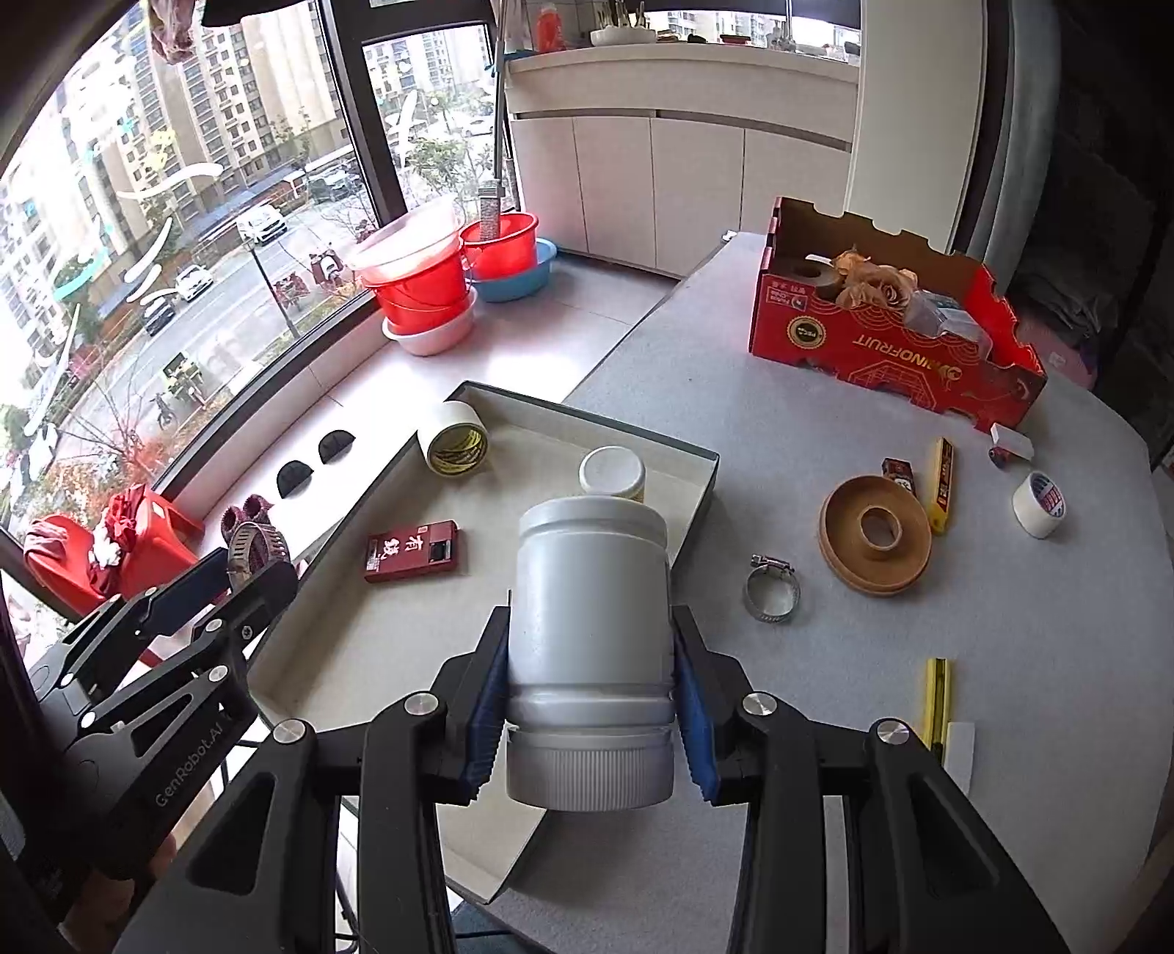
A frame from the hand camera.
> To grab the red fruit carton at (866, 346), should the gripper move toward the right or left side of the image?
Right
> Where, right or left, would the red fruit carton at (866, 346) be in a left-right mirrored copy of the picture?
Left
